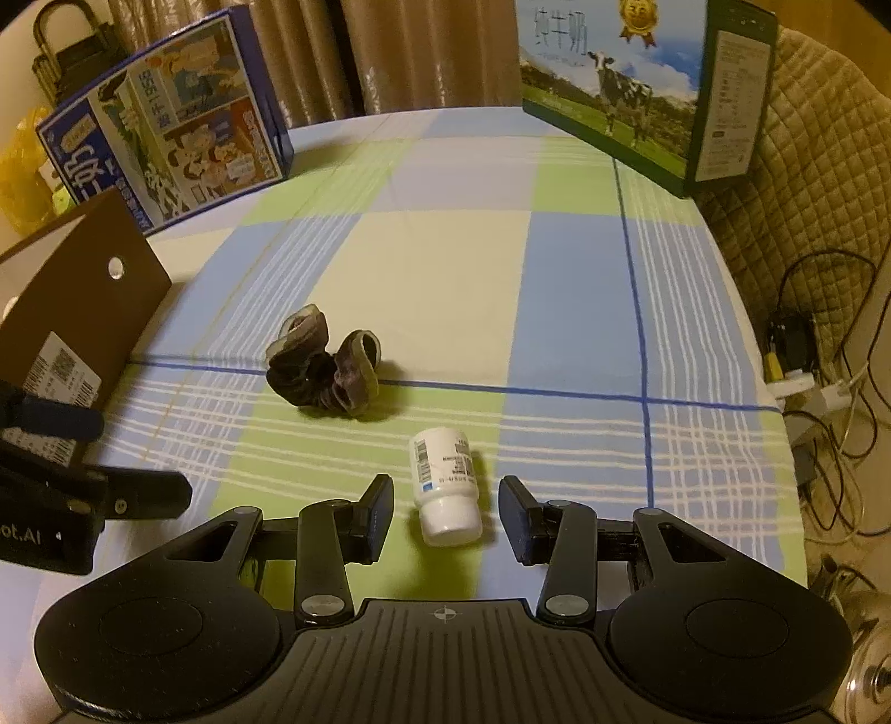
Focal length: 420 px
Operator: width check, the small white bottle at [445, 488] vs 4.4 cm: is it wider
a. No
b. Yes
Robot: a.
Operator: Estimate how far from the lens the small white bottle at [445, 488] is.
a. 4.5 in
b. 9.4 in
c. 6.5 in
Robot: c.
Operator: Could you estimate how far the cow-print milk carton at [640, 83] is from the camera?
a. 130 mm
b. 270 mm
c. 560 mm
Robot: b.
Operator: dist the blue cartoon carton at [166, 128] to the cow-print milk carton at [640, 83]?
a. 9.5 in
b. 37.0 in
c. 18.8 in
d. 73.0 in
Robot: c.
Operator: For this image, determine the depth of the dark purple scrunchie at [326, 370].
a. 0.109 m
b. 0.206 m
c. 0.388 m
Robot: b.
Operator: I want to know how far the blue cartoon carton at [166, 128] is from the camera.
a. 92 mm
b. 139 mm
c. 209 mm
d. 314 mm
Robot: d.
